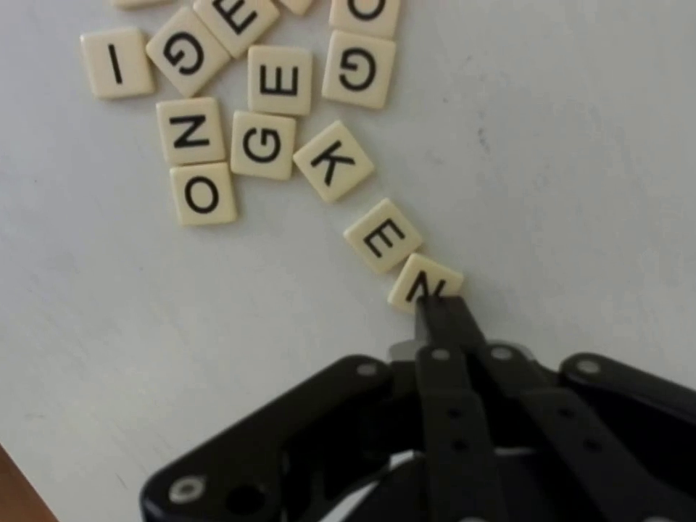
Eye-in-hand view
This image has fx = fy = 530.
Operator: Straight-line distance, the point at (685, 368) to the white table at (122, 327)? A rough figure will do.
Robot: 193 mm
Operator: Please report the distance between the lens and the white table at (122, 327). A rough figure will do.
Robot: 190 mm
Operator: Looking from the camera, how much further away is the point at (344, 294) than the point at (382, 468)? A rough figure will do.
Robot: 57 mm
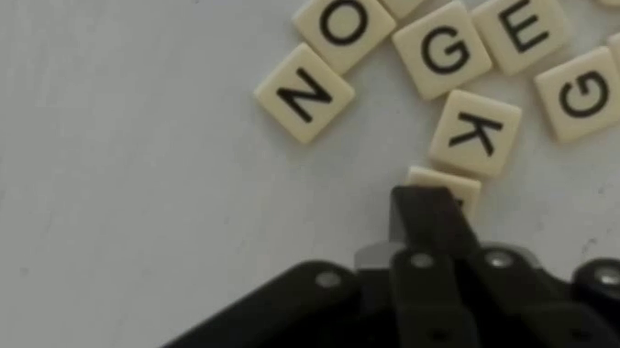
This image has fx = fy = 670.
Operator: Straight-line distance, the point at (316, 126) to the point at (240, 212)? A rough figure will do.
Robot: 32 mm
Operator: Please report the distance between the lens and the point at (240, 212). A rough figure will do.
Robot: 181 mm
Operator: Looking from the camera, how much further away is the point at (4, 343) than the point at (480, 92)? A rough figure will do.
Robot: 26 mm
